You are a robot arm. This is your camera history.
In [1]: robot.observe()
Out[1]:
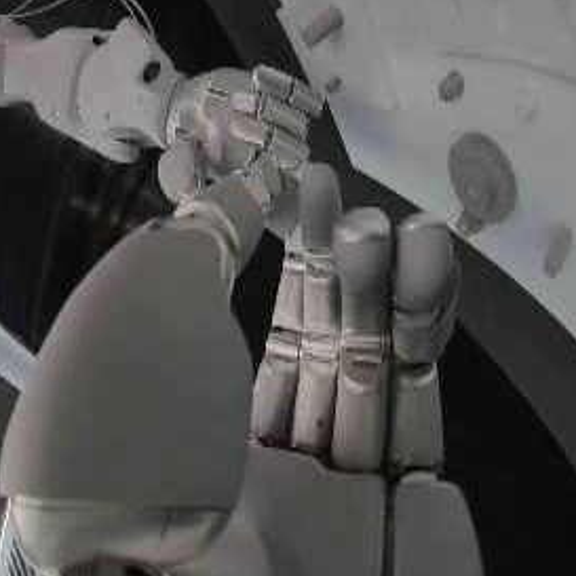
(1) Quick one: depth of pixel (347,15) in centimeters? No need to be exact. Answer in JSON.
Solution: {"answer_cm": 21}
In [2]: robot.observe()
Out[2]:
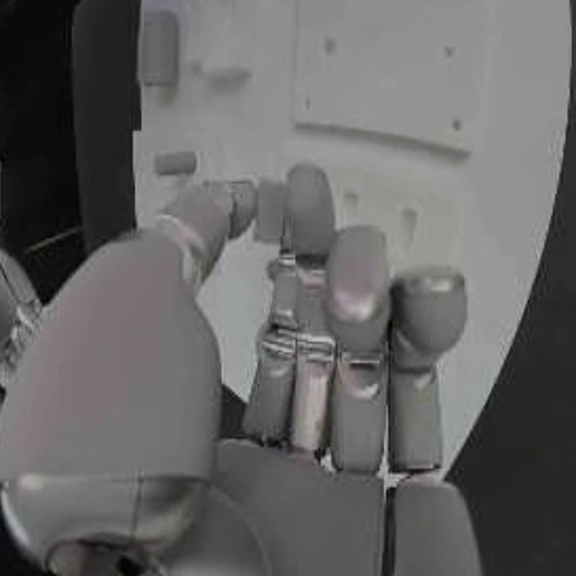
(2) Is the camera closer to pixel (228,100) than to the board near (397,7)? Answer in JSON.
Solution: {"answer": false}
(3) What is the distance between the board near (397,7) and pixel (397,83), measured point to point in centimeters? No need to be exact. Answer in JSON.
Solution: {"answer_cm": 4}
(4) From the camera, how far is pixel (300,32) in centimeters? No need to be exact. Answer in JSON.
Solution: {"answer_cm": 17}
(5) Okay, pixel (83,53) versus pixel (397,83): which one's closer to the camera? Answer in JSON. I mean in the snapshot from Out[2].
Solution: {"answer": "pixel (397,83)"}
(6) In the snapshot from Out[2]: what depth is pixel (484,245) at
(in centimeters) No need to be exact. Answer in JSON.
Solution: {"answer_cm": 14}
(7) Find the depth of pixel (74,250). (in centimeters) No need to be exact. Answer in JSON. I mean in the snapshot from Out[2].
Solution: {"answer_cm": 121}
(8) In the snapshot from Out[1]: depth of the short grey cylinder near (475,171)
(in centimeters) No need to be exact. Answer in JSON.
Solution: {"answer_cm": 19}
